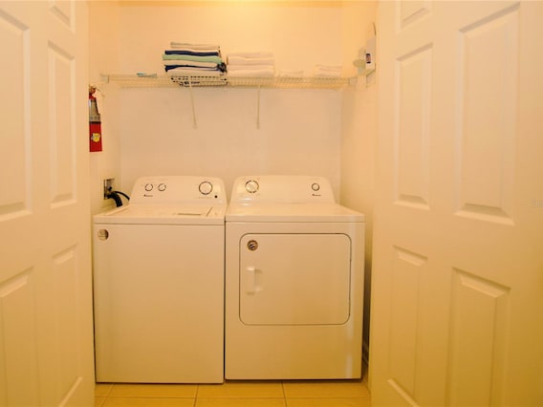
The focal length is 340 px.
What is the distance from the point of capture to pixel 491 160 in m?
0.91

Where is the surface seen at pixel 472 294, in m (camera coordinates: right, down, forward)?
(0.57, 0.26, 0.99)

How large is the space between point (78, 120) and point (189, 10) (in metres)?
1.43

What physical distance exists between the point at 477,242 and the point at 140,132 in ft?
6.78

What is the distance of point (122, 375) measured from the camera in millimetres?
1666

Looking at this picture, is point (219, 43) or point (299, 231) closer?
point (299, 231)

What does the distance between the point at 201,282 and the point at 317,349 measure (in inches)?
26.7

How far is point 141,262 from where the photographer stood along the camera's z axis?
1.61 metres

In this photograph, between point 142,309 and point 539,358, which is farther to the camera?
point 142,309

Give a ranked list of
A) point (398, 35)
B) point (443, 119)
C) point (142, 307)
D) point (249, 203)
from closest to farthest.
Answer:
1. point (443, 119)
2. point (398, 35)
3. point (142, 307)
4. point (249, 203)

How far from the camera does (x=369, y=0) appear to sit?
184cm

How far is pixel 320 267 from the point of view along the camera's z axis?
1.67 meters

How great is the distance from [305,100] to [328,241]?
3.72 ft

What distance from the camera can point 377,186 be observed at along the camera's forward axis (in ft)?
4.61

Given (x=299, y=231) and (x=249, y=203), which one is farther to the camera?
(x=249, y=203)

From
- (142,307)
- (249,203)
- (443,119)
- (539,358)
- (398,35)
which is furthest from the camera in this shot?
(249,203)

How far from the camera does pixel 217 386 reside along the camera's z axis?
1700 mm

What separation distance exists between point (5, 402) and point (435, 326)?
1.29m

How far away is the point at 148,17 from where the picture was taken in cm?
224

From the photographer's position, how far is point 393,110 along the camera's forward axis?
1279 mm

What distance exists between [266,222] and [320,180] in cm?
68

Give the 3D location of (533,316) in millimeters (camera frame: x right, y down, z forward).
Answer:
(617, 267, 816)

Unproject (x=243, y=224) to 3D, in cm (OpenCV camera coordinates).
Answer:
(-14, 10, 163)
